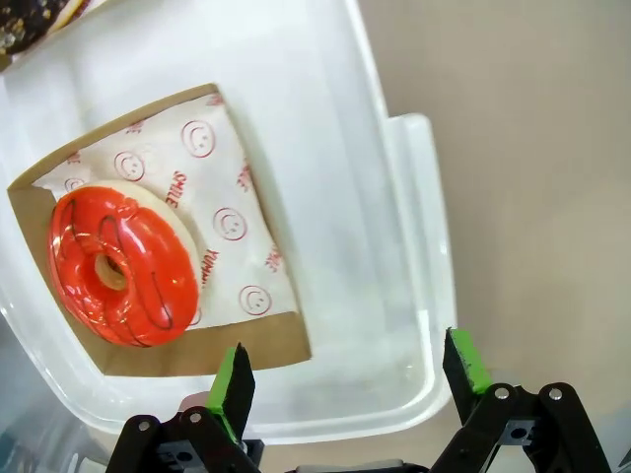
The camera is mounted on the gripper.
Prompt: Is the surface at (327, 414) nearer than 10 centimetres to the camera or not? Answer yes or no.
Response: no

Prompt: From the camera's point of view, which is nearer: the surface at (119, 152) or the surface at (236, 36)?
Response: Going with the surface at (236, 36).

Prompt: From the camera's viewpoint, is the surface at (16, 127) closer in than the surface at (575, 353)? Answer yes or no.
Response: yes

Prompt: Hey, which is nearer the camera, the surface at (125, 450) or the surface at (294, 55)?
Response: The surface at (125, 450) is in front.

Prompt: So how far is the surface at (236, 36) from the surface at (327, 414)? [centimeters]
Response: ~21.7 centimetres

Prompt: What's the straight distance from the surface at (16, 127) over to the surface at (294, 55)? [centimeters]
Response: Around 17.8 centimetres, point to point.

